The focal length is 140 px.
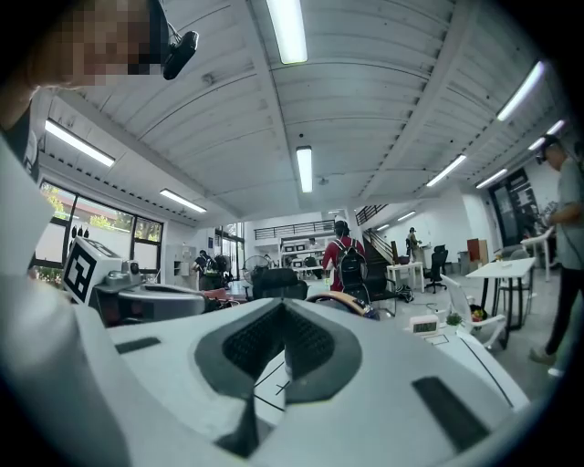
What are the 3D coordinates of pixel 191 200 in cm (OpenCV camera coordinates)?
(-239.6, -84.5, 310.5)

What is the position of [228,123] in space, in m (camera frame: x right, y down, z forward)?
(-0.692, -1.360, 1.375)

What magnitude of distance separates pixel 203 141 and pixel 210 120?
380 millimetres

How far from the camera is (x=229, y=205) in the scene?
363.5cm

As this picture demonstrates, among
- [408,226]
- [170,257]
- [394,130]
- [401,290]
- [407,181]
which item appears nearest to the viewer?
[394,130]

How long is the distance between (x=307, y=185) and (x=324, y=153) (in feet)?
2.048

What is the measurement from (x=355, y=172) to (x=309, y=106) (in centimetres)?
179.8

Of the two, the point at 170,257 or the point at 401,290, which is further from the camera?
the point at 170,257

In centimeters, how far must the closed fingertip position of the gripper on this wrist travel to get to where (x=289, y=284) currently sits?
120.6

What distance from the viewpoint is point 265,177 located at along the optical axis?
2605 mm

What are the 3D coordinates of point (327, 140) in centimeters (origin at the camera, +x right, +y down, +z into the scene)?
(64.0, -138.5, 179.6)

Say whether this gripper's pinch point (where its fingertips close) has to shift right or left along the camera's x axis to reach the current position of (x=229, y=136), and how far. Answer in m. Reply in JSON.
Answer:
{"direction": "left", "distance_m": 0.736}

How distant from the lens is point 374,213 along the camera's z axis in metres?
4.843

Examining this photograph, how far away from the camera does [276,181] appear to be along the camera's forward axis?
9.184 ft

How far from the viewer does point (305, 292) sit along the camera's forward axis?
122.0cm

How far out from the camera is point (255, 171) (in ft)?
7.910

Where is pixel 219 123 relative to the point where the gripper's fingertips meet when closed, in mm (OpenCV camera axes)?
(-799, -1413, 1243)

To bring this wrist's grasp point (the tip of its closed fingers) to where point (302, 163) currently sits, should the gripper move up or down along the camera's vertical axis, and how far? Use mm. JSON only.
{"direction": "up", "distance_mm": 1026}

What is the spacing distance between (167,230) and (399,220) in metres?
8.025

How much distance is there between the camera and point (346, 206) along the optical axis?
373.1 centimetres

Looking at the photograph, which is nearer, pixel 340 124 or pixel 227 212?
pixel 340 124

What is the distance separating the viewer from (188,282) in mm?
3404

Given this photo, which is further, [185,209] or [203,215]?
[203,215]

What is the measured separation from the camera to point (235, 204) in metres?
3.649

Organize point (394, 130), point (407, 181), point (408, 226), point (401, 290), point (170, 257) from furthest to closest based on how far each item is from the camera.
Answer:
point (408, 226)
point (170, 257)
point (407, 181)
point (401, 290)
point (394, 130)

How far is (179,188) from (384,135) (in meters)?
3.971

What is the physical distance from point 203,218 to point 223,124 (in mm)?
3682
